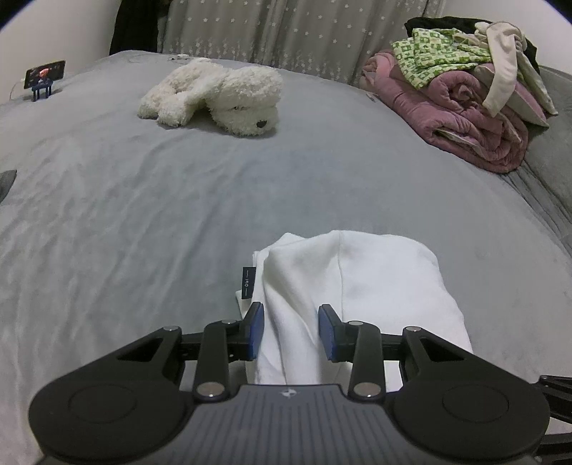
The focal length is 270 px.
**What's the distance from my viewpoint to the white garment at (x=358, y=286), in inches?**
6.8

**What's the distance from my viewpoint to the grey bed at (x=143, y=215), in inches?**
9.1

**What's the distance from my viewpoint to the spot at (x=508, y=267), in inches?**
13.4

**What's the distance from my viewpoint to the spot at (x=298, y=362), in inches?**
5.2

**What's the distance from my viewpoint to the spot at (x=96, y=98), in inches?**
18.2

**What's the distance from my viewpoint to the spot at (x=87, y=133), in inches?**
12.8

